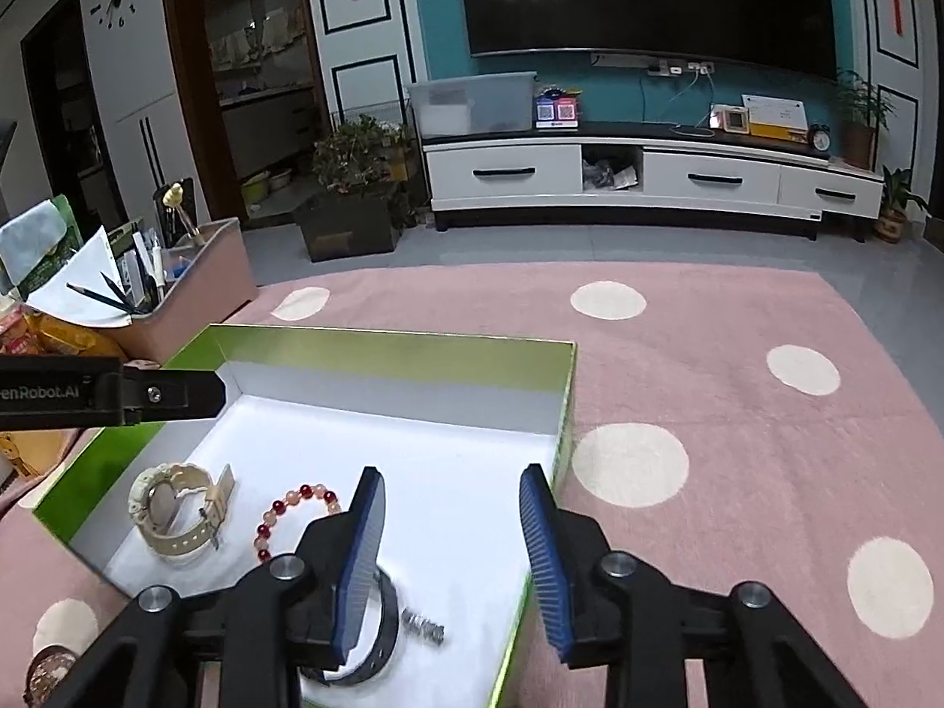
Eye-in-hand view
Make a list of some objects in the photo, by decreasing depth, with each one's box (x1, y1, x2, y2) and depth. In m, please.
- white TV cabinet: [424, 125, 882, 240]; 1.644 m
- clear plastic storage bin: [409, 72, 536, 140]; 1.530 m
- pink storage box: [104, 218, 258, 363]; 0.477 m
- red bead bracelet: [254, 484, 341, 564]; 0.265 m
- beige wristwatch: [128, 463, 235, 557]; 0.242 m
- black bracelet: [300, 568, 400, 687]; 0.170 m

